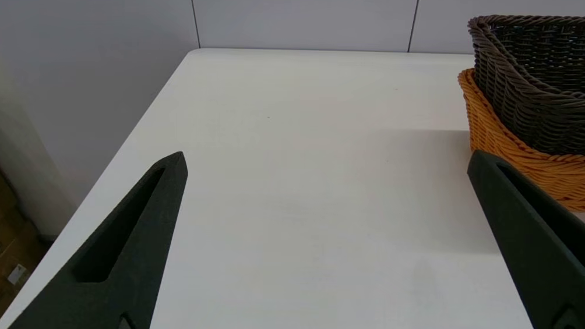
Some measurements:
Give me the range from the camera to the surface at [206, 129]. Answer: 19.8 inches
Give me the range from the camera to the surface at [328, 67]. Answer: 25.6 inches
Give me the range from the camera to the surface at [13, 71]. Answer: 29.3 inches
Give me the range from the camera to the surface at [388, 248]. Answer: 13.8 inches
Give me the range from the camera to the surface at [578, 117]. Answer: 12.0 inches
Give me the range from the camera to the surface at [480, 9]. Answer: 25.4 inches
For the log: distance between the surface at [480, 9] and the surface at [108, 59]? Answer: 26.7 inches
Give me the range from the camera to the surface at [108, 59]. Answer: 28.3 inches
